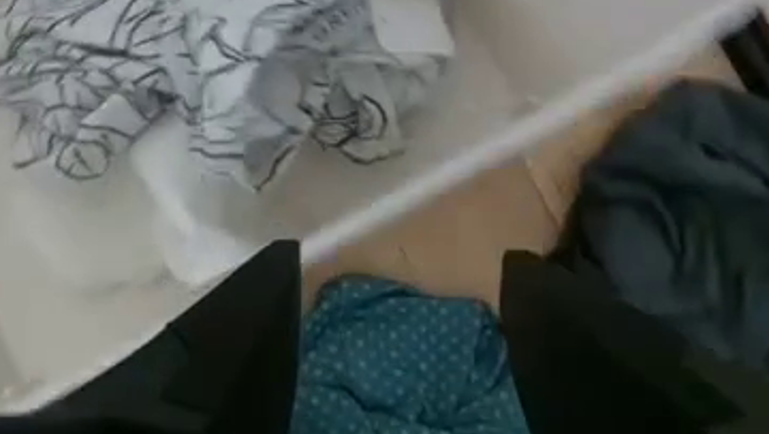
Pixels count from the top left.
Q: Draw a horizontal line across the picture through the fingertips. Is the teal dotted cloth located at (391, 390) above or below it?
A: In the picture, the teal dotted cloth located at (391, 390) is below the fingertips.
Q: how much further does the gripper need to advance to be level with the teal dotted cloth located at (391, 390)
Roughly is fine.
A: 8 inches or so.
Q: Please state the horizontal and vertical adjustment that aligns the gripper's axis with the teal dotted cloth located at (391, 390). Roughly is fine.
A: The in-plane displacement from the gripper axis to the teal dotted cloth located at (391, 390) amounts to 1 inch right and 7 inches down.
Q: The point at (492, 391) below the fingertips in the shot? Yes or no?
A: Yes.
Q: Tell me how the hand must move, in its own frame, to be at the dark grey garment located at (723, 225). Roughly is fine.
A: The gripper should go 7 inches right, 4 inches down and 9 inches forward.
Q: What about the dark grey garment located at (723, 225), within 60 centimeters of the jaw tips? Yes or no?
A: Yes
